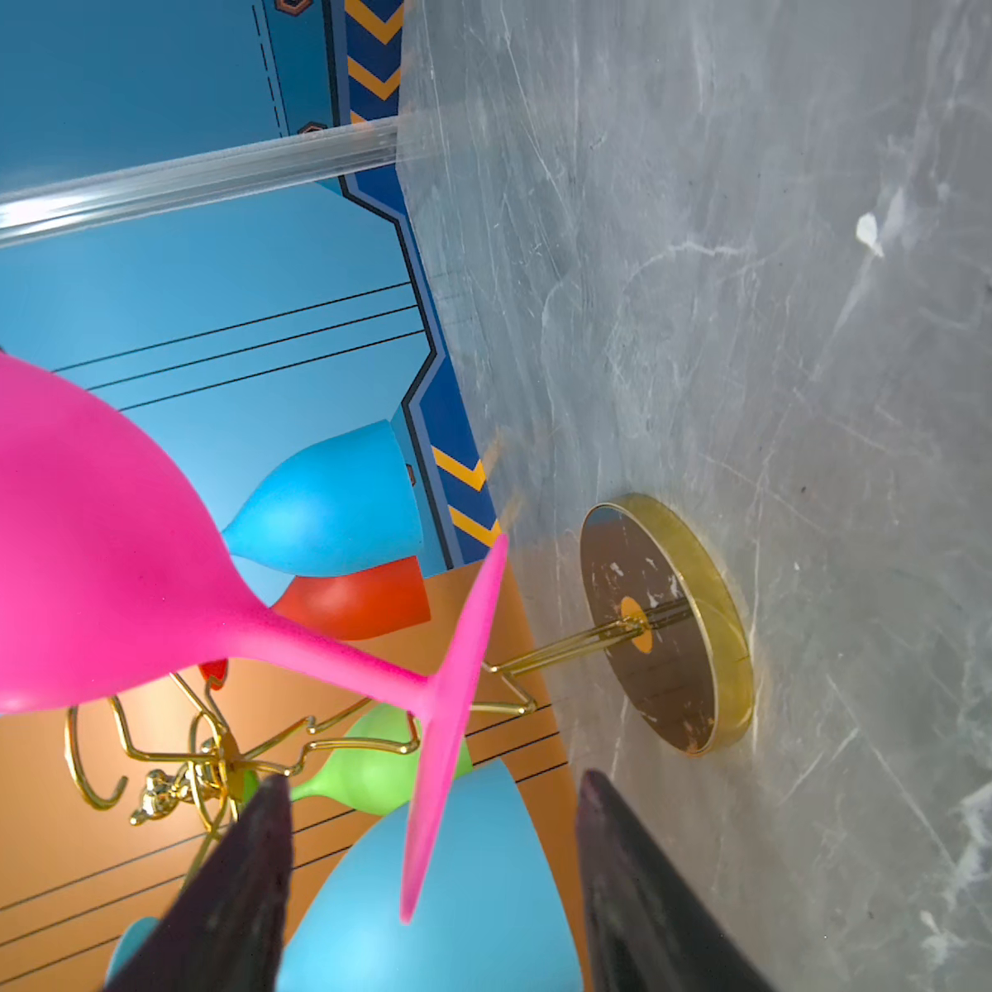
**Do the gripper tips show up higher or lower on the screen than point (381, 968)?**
higher

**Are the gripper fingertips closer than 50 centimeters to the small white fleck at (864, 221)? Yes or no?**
yes

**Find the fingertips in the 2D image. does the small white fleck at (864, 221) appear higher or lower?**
higher

